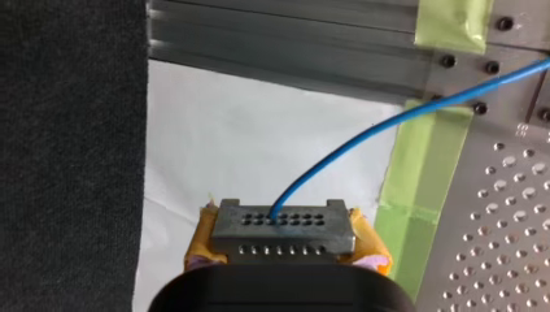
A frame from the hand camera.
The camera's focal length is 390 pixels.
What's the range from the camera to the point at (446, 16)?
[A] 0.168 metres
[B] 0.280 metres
B
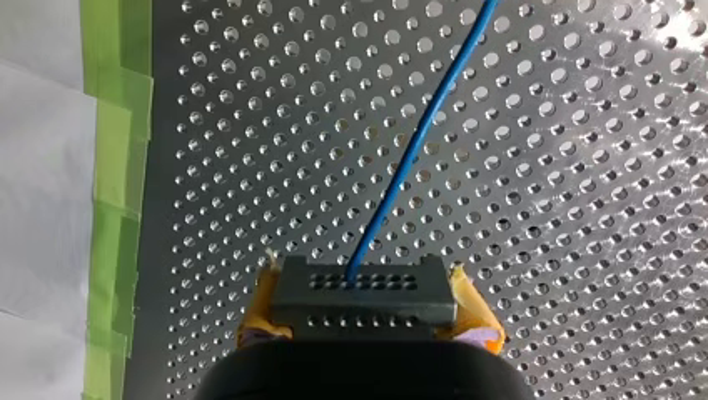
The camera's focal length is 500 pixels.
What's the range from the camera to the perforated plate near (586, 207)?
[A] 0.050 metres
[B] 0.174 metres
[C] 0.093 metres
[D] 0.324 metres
D
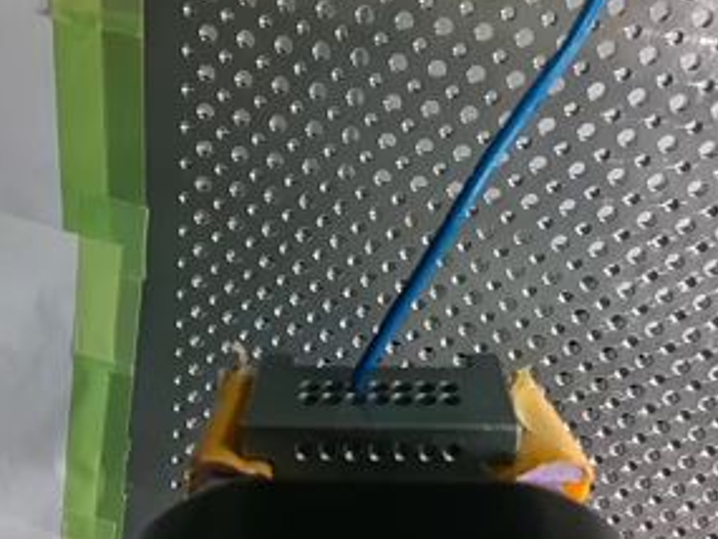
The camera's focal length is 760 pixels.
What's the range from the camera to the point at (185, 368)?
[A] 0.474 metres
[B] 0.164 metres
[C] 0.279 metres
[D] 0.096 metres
A
